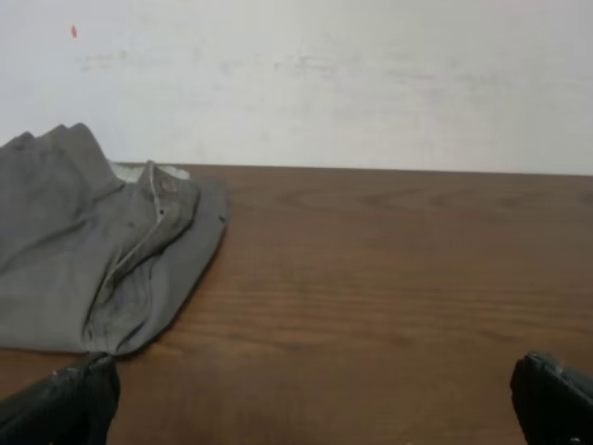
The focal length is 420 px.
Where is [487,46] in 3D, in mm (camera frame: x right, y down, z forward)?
(261, -241, 564)

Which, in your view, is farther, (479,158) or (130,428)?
(479,158)

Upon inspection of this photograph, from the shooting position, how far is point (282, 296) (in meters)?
0.376

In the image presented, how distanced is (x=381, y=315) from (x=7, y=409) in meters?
0.321

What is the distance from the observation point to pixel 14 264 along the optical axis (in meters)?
0.337

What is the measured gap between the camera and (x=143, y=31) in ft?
1.723

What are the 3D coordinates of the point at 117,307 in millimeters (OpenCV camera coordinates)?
(-127, 60, 305)

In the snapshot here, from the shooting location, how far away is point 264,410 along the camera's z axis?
0.908 ft

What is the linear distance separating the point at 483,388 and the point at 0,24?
63.3 cm

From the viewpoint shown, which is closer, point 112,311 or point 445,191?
point 112,311

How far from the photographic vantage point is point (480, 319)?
36.3cm

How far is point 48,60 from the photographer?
1.748ft

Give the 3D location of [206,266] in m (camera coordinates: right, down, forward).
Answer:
(-0.086, 0.042, 0.408)

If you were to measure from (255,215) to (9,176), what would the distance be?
24.0 centimetres

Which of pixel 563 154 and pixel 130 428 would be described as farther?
pixel 563 154

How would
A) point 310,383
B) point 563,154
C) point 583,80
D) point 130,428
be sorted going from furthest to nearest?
point 563,154 → point 583,80 → point 310,383 → point 130,428

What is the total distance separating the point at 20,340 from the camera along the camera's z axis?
0.941 ft

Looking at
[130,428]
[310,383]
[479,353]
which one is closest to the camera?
[130,428]

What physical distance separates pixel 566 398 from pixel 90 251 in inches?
12.71

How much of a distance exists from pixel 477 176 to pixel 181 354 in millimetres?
524

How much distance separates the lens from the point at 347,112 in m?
0.595

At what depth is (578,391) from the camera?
0.240ft

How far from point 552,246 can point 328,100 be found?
1.115 ft
